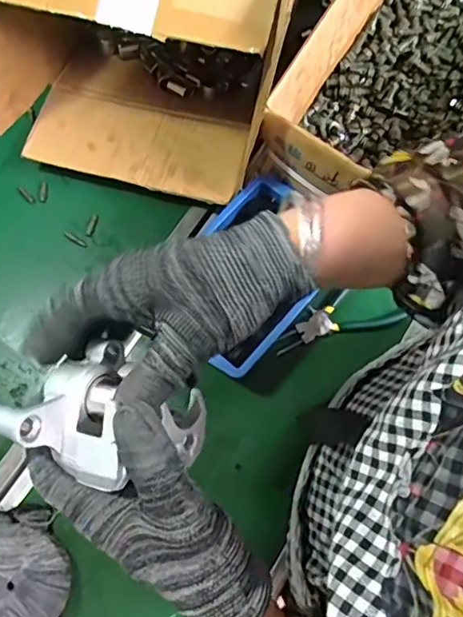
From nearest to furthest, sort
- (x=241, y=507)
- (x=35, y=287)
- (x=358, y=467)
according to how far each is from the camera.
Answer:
(x=358, y=467) → (x=241, y=507) → (x=35, y=287)

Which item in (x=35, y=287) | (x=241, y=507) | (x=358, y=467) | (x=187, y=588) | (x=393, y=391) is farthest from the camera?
(x=35, y=287)

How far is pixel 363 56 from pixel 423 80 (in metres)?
0.08

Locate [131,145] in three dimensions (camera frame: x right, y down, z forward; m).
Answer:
(-0.124, -0.201, 0.632)

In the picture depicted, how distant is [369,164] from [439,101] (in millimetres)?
117

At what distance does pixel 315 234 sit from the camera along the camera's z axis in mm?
271

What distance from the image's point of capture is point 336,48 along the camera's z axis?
2.078ft

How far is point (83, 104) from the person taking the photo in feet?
2.14

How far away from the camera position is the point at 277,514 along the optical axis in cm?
56.4

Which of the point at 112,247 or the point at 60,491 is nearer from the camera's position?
the point at 60,491

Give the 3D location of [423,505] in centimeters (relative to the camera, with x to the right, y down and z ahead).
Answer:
(8.0, 8.2, 23.5)

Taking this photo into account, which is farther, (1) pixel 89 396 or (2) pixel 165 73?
(2) pixel 165 73

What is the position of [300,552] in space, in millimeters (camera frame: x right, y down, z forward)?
(51, 184, 421)

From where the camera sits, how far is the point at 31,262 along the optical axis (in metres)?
0.63

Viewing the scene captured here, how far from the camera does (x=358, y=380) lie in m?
0.45

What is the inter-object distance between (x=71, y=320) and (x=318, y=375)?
1.220 ft

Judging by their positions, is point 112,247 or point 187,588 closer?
point 187,588

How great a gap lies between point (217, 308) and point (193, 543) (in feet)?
0.35

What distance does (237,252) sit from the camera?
0.26 metres

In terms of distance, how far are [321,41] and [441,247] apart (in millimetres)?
380

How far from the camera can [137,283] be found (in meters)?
0.26

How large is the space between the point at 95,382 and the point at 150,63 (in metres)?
0.53

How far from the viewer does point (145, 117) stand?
0.65 m
